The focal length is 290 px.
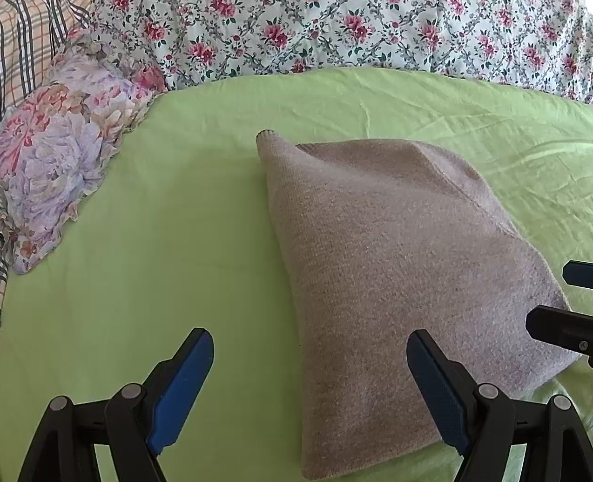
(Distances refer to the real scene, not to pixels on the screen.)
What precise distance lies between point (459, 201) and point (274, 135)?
0.694 ft

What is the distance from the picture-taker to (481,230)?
0.20m

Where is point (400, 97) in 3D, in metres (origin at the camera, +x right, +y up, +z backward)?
(0.177, 0.252, -0.429)

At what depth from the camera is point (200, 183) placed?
35.2 centimetres

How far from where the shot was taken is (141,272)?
277 millimetres

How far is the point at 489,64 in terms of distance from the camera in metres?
0.43

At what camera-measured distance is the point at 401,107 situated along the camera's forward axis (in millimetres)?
418

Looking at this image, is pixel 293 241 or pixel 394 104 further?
pixel 394 104

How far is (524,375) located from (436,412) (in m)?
0.13

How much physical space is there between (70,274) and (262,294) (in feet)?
0.87

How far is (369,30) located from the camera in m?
0.41

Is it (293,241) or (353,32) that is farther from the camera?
(353,32)

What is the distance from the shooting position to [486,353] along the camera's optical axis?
0.479 ft

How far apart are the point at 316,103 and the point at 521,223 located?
1.155 feet

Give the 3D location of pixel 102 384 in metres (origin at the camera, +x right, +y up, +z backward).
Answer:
(-0.183, -0.129, -0.195)

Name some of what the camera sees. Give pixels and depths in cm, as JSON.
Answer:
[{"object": "folded sweater", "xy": [404, 277], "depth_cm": 18.4}]

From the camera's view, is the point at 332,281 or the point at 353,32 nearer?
the point at 332,281

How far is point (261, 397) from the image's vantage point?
0.19 m
